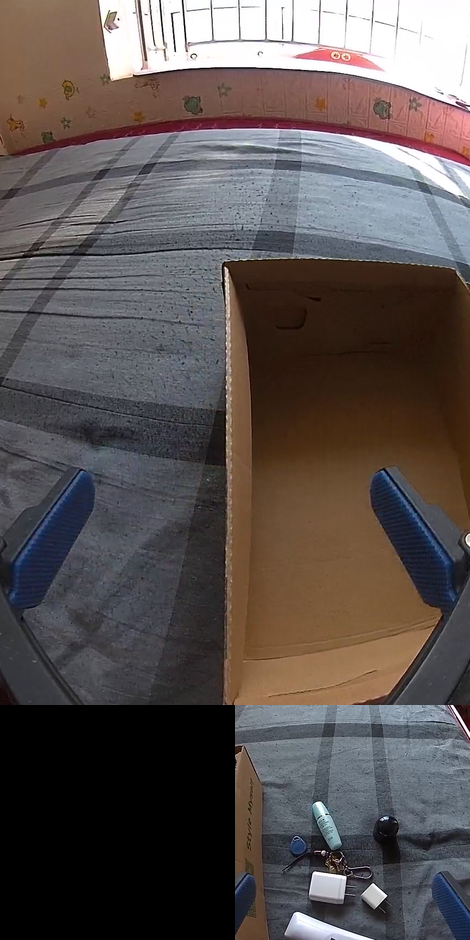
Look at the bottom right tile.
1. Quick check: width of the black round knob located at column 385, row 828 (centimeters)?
3.7 cm.
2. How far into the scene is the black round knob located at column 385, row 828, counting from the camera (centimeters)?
32.2 cm.
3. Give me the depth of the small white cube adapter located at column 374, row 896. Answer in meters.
0.281 m.
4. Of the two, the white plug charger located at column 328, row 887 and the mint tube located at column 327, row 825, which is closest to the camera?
The white plug charger.
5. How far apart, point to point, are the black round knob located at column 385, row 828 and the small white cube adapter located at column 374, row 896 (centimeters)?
10.3 cm.
